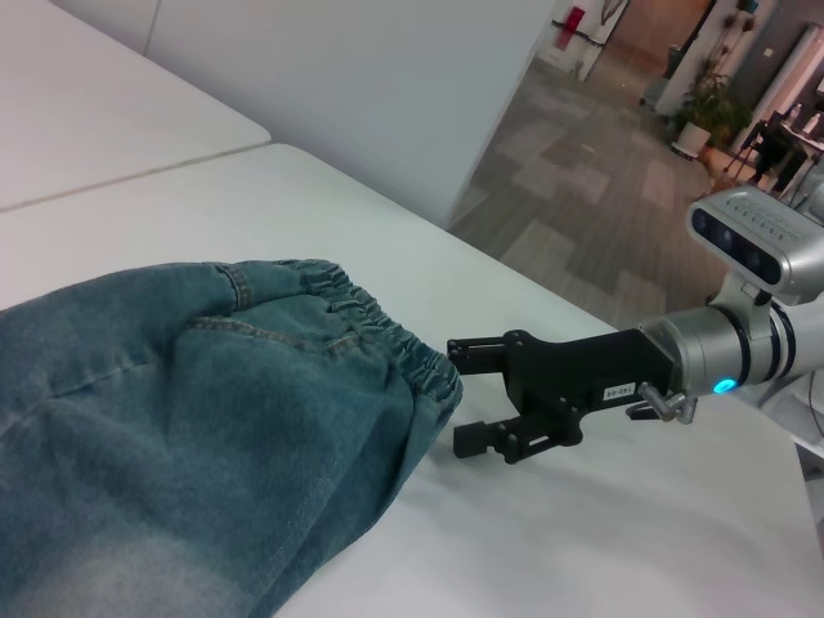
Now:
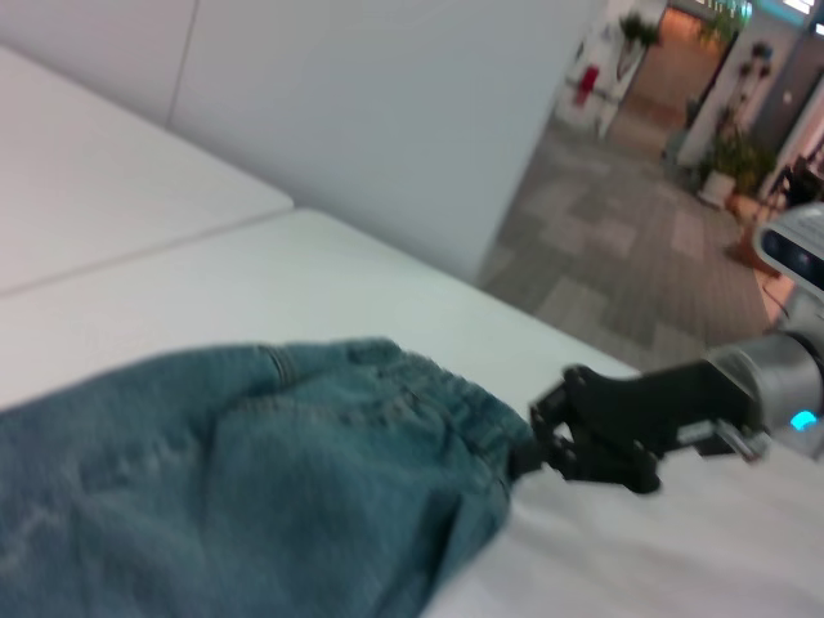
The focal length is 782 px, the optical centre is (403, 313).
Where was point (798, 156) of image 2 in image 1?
[774, 112]
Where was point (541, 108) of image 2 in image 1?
[518, 57]
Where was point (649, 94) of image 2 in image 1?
[632, 40]
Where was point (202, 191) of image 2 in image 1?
[180, 119]
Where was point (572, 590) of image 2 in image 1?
[513, 512]
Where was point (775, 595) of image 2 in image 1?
[697, 526]
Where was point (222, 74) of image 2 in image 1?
[202, 0]
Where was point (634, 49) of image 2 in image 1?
out of view
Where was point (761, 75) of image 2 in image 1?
[744, 28]
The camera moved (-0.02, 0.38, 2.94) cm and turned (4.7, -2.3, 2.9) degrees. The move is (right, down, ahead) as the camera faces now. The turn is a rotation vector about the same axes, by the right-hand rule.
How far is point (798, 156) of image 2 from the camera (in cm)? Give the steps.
Same point in image 1: (774, 112)
Lens distortion: small
With the camera's turn undone = (774, 112) rotated by (-4.7, 2.3, -2.9) degrees = (797, 157)
Parallax in x = 797 - 798 = -1 px, too small to triangulate
Depth by eye ≈ 570.1 cm
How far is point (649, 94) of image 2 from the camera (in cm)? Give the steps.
Same point in image 1: (632, 40)
Lens distortion: small
With the camera's turn undone = (632, 40) rotated by (-4.7, 2.3, -2.9) degrees = (648, 96)
Parallax in y = 96 - 94 = 2 px, too small to triangulate
Depth by eye ≈ 592.1 cm
